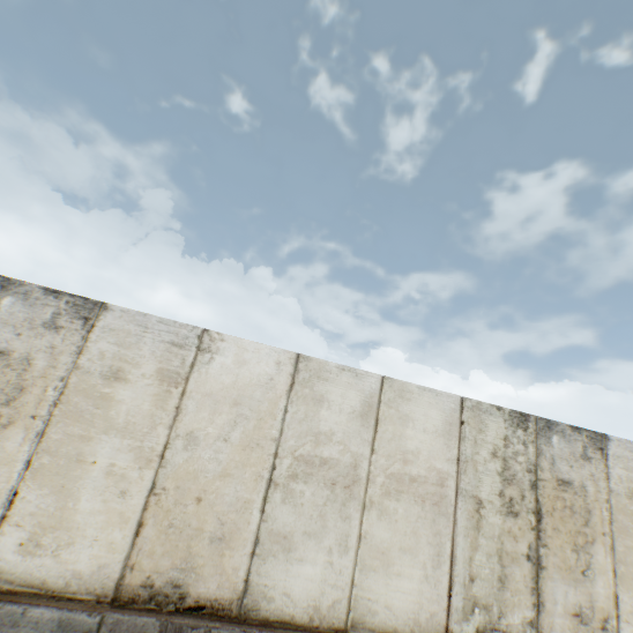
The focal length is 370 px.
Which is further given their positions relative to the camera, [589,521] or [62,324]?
[589,521]

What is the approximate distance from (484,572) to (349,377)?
2.94 m

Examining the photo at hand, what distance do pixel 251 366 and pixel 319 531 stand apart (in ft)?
6.89

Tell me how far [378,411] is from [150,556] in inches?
117

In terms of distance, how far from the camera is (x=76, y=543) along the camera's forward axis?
3702 millimetres

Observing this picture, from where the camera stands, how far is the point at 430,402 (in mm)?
5002

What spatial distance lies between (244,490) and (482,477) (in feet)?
10.2

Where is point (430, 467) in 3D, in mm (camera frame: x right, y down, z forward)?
(1498, 1998, 4689)

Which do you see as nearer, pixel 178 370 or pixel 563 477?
pixel 178 370

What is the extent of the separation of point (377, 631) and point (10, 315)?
17.7 feet

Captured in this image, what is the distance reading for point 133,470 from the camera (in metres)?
4.02

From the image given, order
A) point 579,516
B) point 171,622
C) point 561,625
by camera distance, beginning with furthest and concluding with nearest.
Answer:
point 579,516 → point 561,625 → point 171,622

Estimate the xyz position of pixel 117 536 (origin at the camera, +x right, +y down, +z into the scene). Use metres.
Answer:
(-2.03, 2.27, 3.78)

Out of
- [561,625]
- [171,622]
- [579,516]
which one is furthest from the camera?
[579,516]

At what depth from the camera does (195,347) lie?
4615mm

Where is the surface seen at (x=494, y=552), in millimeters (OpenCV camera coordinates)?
(2283, 3036, 4477)

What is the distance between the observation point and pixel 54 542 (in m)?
3.67

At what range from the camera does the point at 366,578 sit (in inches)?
161

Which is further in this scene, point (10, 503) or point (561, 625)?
point (561, 625)

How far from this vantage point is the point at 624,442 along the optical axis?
17.9 feet

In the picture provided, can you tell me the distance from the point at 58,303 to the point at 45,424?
1380mm

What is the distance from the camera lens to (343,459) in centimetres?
450

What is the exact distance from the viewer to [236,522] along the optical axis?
13.2ft
